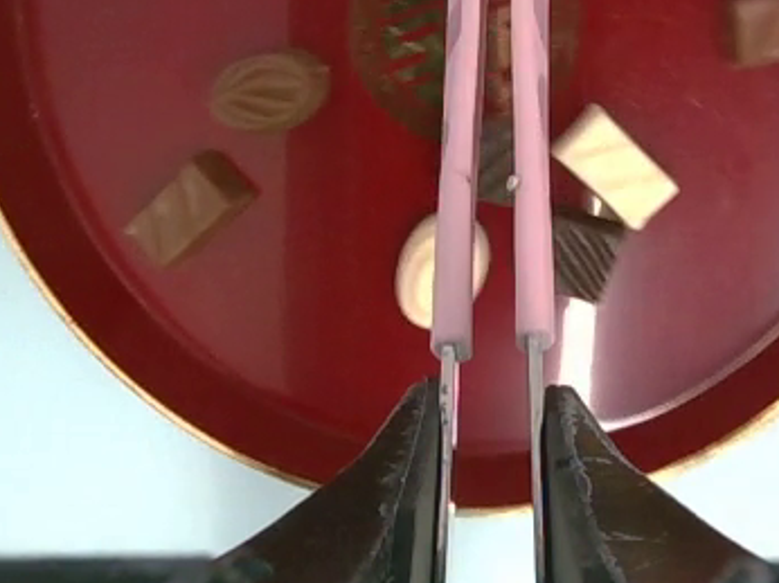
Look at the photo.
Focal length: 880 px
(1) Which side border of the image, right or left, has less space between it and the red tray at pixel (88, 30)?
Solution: Left.
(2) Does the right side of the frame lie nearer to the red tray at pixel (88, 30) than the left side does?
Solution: No.
